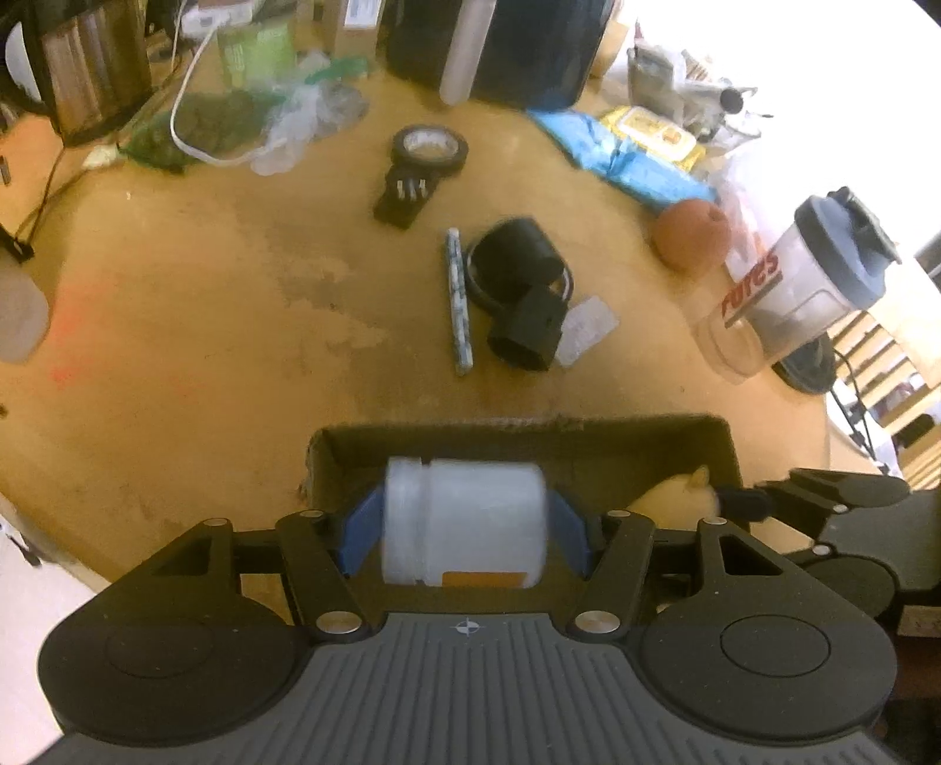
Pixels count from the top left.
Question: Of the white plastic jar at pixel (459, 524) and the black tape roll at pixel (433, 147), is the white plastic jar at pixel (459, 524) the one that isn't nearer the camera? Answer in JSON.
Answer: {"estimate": "no"}

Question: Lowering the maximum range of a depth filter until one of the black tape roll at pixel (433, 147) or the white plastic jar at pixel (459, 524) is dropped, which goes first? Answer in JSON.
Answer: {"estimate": "the black tape roll"}

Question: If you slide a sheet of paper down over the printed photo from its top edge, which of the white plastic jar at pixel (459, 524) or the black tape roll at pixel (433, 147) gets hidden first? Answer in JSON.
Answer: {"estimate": "the black tape roll"}

